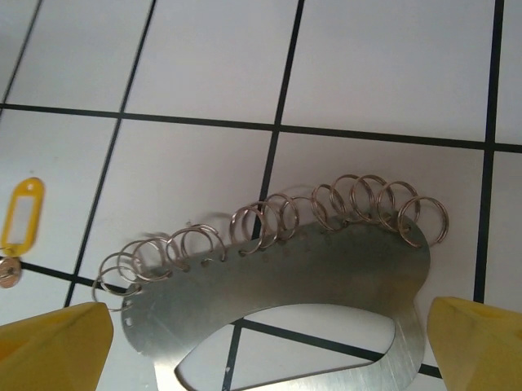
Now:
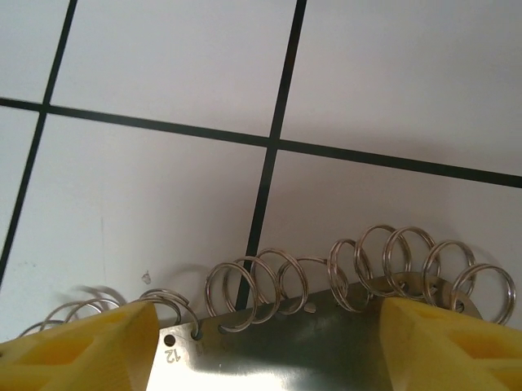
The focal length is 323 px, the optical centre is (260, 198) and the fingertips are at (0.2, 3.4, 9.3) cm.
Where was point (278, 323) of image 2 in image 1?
[279, 246]
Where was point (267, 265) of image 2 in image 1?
[273, 207]
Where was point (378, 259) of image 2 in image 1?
[348, 198]
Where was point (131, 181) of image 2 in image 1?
[178, 159]
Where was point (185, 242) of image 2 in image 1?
[215, 196]
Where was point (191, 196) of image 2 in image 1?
[219, 166]
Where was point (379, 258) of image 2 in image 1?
[348, 198]
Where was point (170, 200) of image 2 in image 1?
[205, 170]
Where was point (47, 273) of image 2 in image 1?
[120, 225]
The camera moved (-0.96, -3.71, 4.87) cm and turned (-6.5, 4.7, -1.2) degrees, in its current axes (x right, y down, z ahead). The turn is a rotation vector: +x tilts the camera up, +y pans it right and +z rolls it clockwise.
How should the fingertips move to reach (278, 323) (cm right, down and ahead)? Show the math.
Match in image 1: (279, 246)
Lens distortion: small
Corrected for the turn = (279, 246) rotated by (6.5, -4.7, 1.2) degrees = (252, 209)
Parallax in y = 209 - 323 = -114 px
Pixels from centre = 209 - 198 = 11 px
Depth = (focal length · move down - pixels from centre · move ahead) / parallax = (323 · (-3.71) - 11 · 4.87) / (-114) = (-1198.33 - 53.57) / (-114) = -1251.9 / (-114) = 11.0 cm
Right of the camera = (x - centre x) · depth / focal length = (278 - 260) · 11.0 / 323 = 0.6 cm
Down from the camera = (y - centre y) · depth / focal length = (323 - 198) · 11.0 / 323 = 4.3 cm
From the fingertips = (right, down, depth) - fingertips = (0.6, 4.3, 11.0) - (0.2, 3.4, 9.3) = (0.4, 0.9, 1.7) cm
Between the fingers? maybe
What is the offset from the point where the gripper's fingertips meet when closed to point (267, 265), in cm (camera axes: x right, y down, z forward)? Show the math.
Match in image 1: (273, 207)
Lens distortion: small
Corrected for the turn = (273, 207) rotated by (6.5, -4.7, 1.2) degrees = (247, 170)
Parallax in y = 170 - 265 = -95 px
Pixels from centre = 170 - 198 = -28 px
Depth = (focal length · move down - pixels from centre · move ahead) / parallax = (323 · (-3.71) - (-28) · 4.87) / (-95) = (-1198.33 - (-136.36)) / (-95) = -1061.97 / (-95) = 11.2 cm
Right of the camera = (x - centre x) · depth / focal length = (267 - 260) · 11.2 / 323 = 0.2 cm
Down from the camera = (y - centre y) · depth / focal length = (265 - 198) · 11.2 / 323 = 2.3 cm
From the fingertips = (right, down, depth) - fingertips = (0.2, 2.3, 11.2) - (0.2, 3.4, 9.3) = (0.0, -1.1, 1.9) cm
Between the fingers? no
